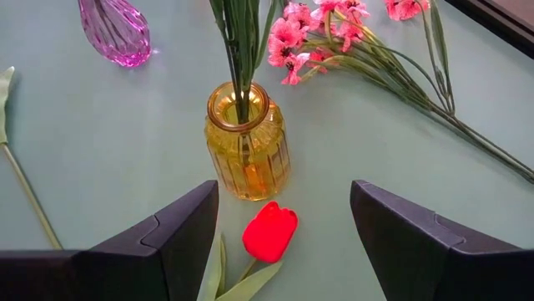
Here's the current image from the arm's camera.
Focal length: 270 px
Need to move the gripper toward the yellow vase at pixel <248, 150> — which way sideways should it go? left
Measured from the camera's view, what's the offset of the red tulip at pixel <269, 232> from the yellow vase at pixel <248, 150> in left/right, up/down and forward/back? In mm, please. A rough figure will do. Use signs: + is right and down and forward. 14, 66, 43
